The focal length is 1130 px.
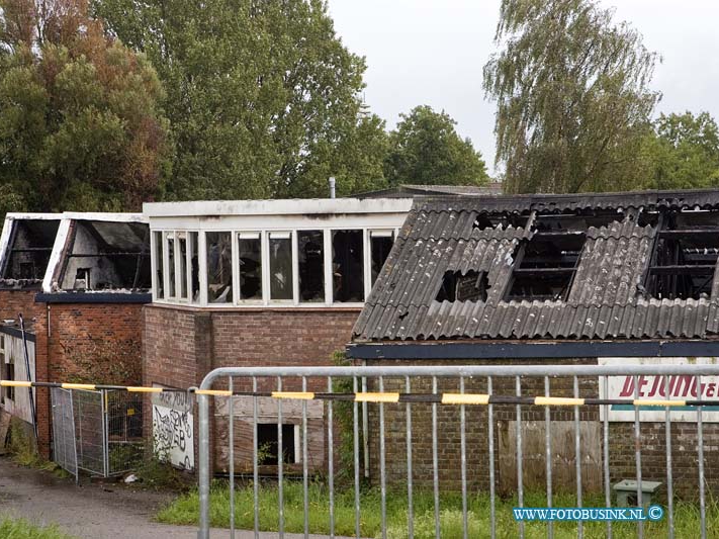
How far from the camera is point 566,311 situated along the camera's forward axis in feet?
44.7

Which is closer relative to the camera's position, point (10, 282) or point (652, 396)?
point (652, 396)

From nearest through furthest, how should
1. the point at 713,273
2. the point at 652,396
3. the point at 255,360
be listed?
the point at 652,396 → the point at 713,273 → the point at 255,360

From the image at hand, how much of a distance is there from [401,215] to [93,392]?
6.00m

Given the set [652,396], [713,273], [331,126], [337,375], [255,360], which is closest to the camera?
[337,375]

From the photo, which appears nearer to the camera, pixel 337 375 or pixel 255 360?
pixel 337 375

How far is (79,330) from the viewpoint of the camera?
67.0ft

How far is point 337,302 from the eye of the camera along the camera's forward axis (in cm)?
1739

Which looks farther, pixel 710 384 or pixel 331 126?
pixel 331 126

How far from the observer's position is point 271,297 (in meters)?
17.6

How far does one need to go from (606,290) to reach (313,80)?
142ft

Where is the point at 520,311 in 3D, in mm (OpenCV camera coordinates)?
(1960, 518, 13781)

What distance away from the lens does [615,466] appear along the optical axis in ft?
42.7

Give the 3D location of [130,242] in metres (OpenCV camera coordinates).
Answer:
(-4.58, -0.55, 22.58)

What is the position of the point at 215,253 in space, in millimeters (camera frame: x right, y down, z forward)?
(-2271, -256, 17843)

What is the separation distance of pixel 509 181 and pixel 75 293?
22204 millimetres

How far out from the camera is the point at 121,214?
2246 cm

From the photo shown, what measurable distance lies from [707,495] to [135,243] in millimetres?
13409

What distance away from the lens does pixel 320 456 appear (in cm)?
1701

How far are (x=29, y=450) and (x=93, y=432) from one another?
269 centimetres

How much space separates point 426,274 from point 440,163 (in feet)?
198

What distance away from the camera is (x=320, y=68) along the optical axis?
55581 millimetres

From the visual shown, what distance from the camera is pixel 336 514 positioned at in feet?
41.4
